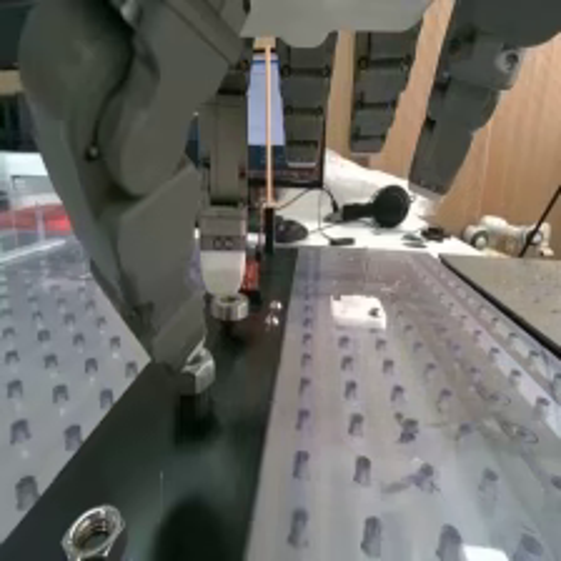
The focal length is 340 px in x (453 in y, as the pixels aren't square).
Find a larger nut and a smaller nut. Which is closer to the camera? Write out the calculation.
Larger nut: pixel (199, 369), depth: about 14.1 cm
Smaller nut: pixel (78, 529), depth: about 8.4 cm
Comparison: 8.4 < 14.1
Closer: smaller nut
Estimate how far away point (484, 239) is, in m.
2.352
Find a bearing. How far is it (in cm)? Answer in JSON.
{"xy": [231, 309], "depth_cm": 20.6}
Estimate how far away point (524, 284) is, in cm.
36.0
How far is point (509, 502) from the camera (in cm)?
12.2
